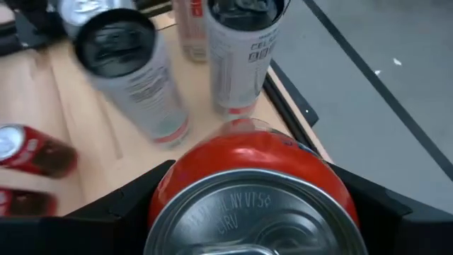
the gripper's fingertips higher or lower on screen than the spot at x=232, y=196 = higher
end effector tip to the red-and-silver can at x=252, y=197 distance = 4.8 cm
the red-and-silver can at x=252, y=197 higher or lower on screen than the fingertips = lower
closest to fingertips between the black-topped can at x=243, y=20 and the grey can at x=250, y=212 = the grey can
